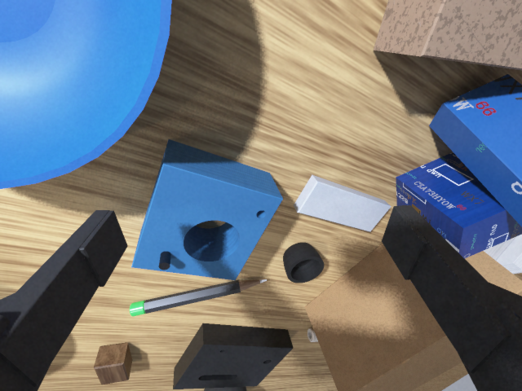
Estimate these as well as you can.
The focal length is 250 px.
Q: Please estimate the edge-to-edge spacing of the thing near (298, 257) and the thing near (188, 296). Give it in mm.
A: 21
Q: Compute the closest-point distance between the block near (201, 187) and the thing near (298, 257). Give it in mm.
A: 48
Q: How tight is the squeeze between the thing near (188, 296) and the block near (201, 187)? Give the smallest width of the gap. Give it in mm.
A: 39
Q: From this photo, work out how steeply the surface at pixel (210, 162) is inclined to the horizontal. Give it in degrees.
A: 90
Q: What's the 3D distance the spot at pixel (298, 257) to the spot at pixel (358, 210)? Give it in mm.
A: 61
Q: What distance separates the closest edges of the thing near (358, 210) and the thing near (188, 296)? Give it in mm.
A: 80
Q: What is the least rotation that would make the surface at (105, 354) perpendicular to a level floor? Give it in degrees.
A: 0
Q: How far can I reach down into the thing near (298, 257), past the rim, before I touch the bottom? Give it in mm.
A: 14
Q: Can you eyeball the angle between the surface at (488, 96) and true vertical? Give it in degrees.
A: 28
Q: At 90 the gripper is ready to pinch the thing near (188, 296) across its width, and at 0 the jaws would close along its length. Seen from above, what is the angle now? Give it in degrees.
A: 3
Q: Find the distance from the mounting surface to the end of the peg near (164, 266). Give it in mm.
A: 9
